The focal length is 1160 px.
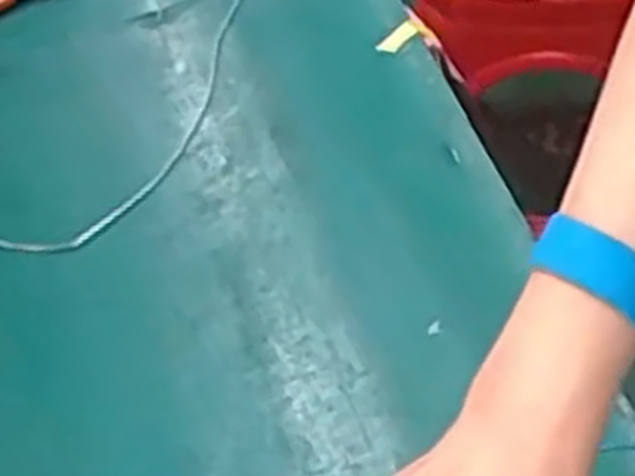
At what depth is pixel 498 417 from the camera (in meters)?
0.361

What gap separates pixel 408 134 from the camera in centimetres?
63.2

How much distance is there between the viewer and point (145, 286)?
59.1cm

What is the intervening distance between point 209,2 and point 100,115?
0.397 feet

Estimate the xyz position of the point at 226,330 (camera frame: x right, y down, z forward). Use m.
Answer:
(-0.045, 0.046, 0.571)

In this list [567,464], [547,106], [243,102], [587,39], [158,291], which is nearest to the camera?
[567,464]

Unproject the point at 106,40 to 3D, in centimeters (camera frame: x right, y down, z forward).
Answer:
(-13.0, -12.2, 71.6)

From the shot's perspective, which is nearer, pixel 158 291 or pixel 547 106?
pixel 158 291

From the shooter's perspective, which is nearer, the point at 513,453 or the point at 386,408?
the point at 513,453

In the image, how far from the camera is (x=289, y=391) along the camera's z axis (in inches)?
21.41

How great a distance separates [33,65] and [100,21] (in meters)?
0.060

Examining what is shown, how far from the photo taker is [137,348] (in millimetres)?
567

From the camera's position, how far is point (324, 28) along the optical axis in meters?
0.708

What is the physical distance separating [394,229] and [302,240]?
1.89 inches

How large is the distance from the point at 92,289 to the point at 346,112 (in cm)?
17.3

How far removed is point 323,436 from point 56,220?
206mm

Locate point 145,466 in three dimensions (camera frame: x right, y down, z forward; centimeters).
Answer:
(-7.8, 10.4, 52.7)

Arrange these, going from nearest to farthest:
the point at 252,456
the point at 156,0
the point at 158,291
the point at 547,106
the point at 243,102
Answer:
the point at 252,456 → the point at 158,291 → the point at 243,102 → the point at 156,0 → the point at 547,106

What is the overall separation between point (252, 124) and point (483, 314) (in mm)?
186

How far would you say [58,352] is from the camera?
572mm

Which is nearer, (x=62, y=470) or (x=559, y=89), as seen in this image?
(x=62, y=470)

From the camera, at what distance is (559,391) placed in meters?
0.349

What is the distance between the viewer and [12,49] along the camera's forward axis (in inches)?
28.63
